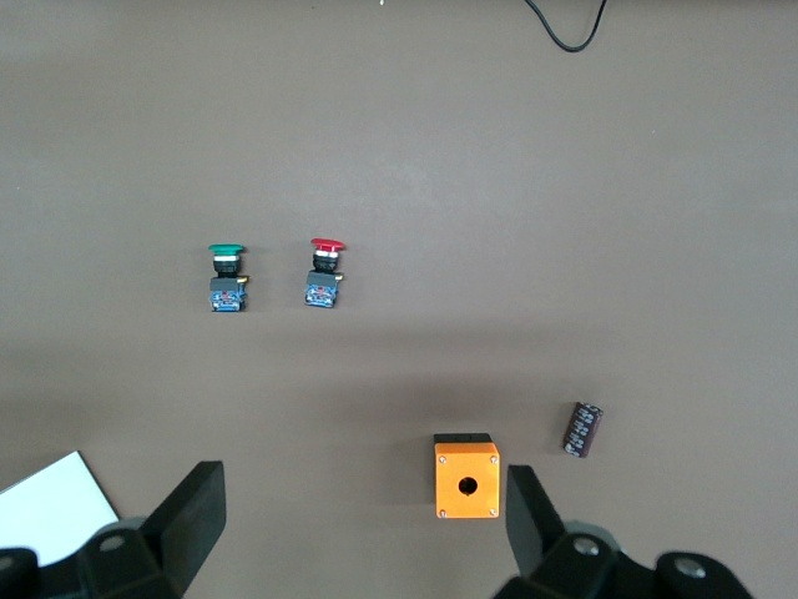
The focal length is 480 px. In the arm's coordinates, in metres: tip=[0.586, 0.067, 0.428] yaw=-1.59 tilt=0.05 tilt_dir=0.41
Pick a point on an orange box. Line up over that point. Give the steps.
Orange box: pixel (466, 458)
Spot straight below the gripper: (397, 324)
Offset right in the picture ~ 0.080 m
Offset up in the picture ~ -0.148 m
Picture right, in the arm's axes = (cos(yaw), sin(yaw)) = (cos(-1.59), sin(-1.59)) = (-0.019, -1.000)
Picture up, in the arm's axes = (-sin(yaw), cos(yaw)) = (1.000, -0.019)
Move = offset right * picture right + offset up * picture up = 0.080 * (-0.019, -1.000) + (-0.148) * (1.000, -0.019) = (-0.150, -0.077) m
New position = tip + move = (0.586, 0.067) + (-0.150, -0.077) = (0.436, -0.010) m
Length of the move = sqrt((-0.150)**2 + (-0.077)**2) = 0.169 m
Lined up to begin with (within 0.02 m)? 0.169 >= 0.02, so no
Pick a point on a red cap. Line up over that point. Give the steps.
Red cap: pixel (322, 243)
Spot straight below the gripper: (397, 324)
Offset right in the picture ~ -0.084 m
Offset up in the picture ~ 0.098 m
Picture right, in the arm's axes = (cos(yaw), sin(yaw)) = (cos(-1.59), sin(-1.59)) = (-0.019, -1.000)
Picture up, in the arm's axes = (-sin(yaw), cos(yaw)) = (1.000, -0.019)
Move = offset right * picture right + offset up * picture up = -0.084 * (-0.019, -1.000) + 0.098 * (1.000, -0.019) = (0.100, 0.082) m
New position = tip + move = (0.586, 0.067) + (0.100, 0.082) = (0.686, 0.149) m
Length of the move = sqrt(0.100**2 + 0.082**2) = 0.129 m
Lined up to begin with (within 0.02 m)? 0.129 >= 0.02, so no
